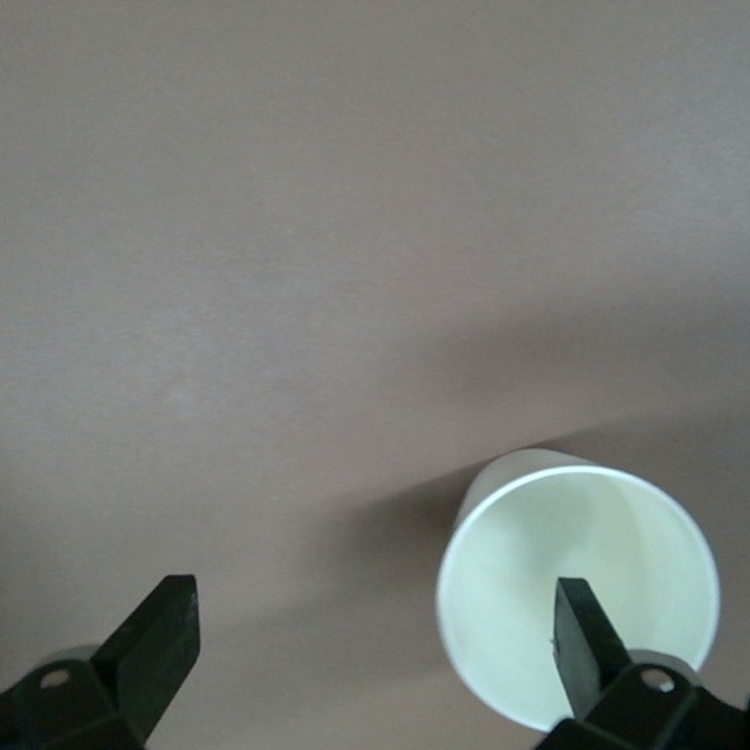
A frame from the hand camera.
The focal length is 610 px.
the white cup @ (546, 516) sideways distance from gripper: 6 cm right
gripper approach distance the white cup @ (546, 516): 8 cm
